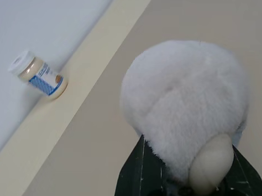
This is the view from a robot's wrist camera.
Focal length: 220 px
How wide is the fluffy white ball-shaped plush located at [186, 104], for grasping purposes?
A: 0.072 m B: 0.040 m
B
